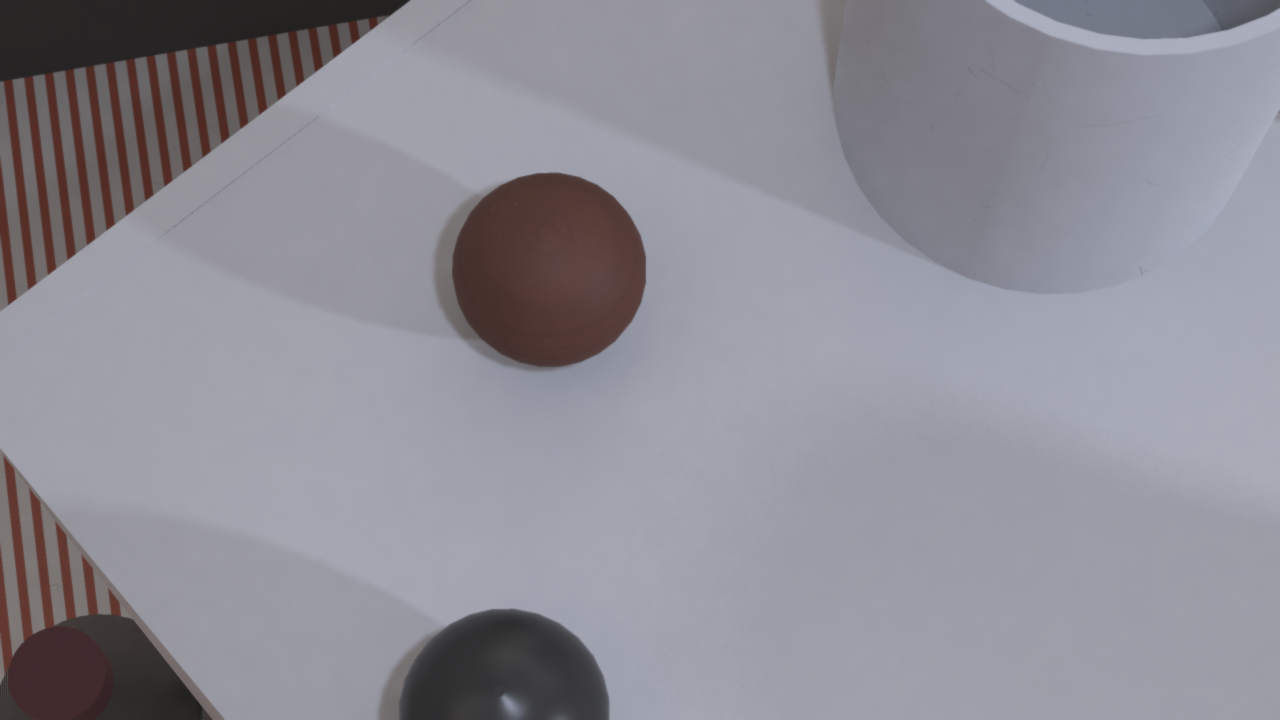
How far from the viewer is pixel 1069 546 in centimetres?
50.3

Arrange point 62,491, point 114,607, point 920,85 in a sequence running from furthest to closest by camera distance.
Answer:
point 114,607
point 62,491
point 920,85

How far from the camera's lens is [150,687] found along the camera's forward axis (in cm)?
79.0

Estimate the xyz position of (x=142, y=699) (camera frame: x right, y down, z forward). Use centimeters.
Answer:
(-15.9, 10.9, 78.6)

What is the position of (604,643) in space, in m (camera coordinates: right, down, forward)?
(-0.007, 0.057, 0.496)

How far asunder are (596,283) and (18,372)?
0.417 ft

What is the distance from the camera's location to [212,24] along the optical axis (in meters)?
1.015

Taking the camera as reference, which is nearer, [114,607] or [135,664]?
[135,664]

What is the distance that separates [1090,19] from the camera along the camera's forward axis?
1.773 feet

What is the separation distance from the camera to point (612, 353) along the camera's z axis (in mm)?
518

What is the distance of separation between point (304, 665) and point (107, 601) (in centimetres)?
47.6

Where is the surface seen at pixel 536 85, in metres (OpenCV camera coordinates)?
(-0.023, -0.060, 0.539)

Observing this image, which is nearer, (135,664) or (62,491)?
(62,491)

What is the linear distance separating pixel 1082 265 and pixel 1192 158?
4.8cm

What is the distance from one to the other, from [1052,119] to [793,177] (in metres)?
0.095

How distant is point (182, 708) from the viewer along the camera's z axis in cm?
80.2

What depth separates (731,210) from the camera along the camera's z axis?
1.736 feet

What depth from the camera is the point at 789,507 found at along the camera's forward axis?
0.506 metres

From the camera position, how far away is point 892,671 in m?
0.495

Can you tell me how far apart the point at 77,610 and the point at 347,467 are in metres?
0.472

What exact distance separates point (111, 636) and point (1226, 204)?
41.8 cm

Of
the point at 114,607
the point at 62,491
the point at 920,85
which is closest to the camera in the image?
the point at 920,85

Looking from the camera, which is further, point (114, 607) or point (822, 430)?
point (114, 607)
